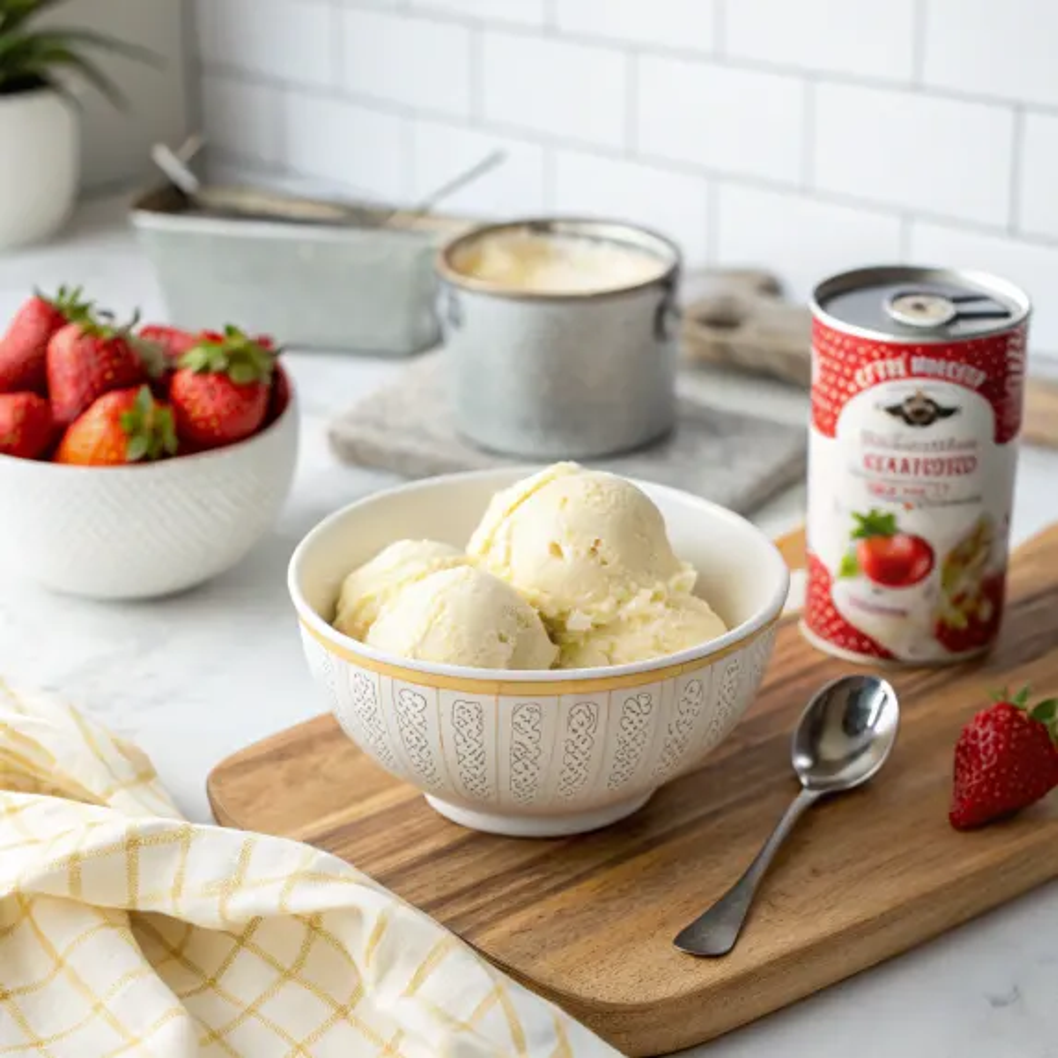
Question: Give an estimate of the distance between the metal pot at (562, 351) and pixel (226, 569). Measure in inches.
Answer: 6.0 inches

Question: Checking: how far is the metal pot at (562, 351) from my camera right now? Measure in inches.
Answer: 43.2 inches

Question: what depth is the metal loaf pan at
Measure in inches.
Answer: 48.7 inches

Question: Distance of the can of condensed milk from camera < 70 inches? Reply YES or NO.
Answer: YES

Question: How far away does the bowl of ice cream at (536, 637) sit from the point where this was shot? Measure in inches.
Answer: 32.9 inches

